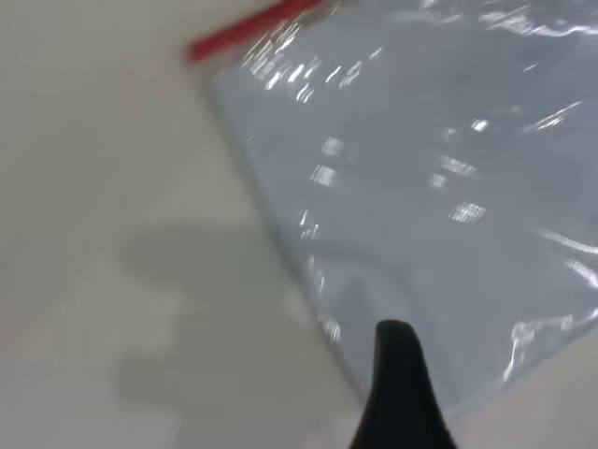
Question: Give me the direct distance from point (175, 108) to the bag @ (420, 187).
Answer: 14.4 cm.

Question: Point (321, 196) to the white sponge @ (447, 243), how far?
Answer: No white sponge visible.

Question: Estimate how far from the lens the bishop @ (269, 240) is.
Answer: No bishop visible.

